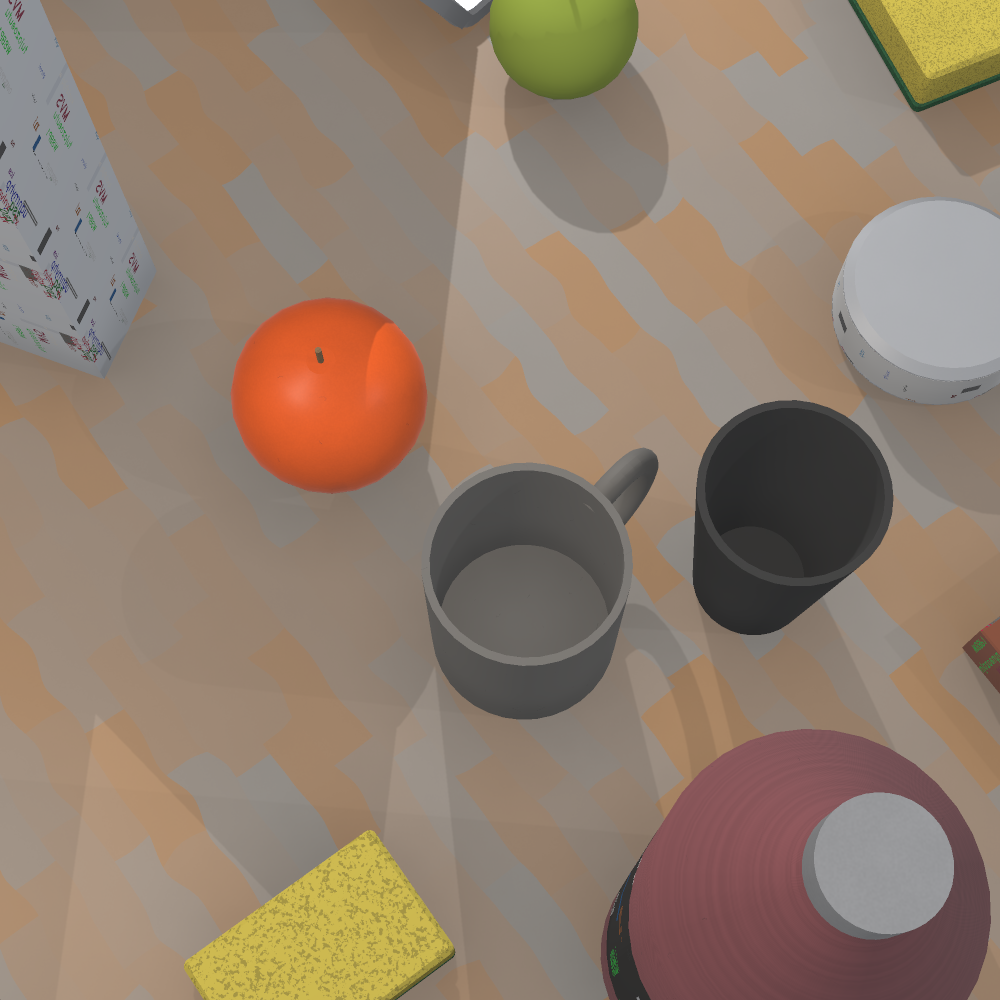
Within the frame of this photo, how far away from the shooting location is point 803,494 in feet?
2.21

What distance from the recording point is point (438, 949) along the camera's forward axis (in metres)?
0.64

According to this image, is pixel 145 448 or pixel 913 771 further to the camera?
pixel 145 448

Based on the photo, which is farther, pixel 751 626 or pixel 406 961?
pixel 751 626

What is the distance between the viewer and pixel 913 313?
71.0 cm

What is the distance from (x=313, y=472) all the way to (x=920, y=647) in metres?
0.26

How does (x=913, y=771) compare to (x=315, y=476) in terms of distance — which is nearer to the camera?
(x=913, y=771)

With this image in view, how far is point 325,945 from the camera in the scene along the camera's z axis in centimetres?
63.8

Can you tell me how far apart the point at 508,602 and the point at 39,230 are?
235mm

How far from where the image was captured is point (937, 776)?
685mm

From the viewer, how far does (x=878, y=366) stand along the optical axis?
717 mm

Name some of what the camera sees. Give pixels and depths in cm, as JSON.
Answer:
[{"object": "cup", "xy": [784, 512], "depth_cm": 69.3}, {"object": "bottle", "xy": [803, 882], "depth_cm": 38.2}]

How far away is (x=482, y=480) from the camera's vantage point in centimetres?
62.2

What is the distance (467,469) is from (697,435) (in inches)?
3.90

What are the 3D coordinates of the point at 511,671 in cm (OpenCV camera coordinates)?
(0.4, 6.1, 61.1)

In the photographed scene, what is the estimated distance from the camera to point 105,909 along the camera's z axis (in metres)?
0.67

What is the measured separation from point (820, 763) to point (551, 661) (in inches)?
7.24

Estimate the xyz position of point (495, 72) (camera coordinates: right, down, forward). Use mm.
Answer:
(-2, -196, 787)
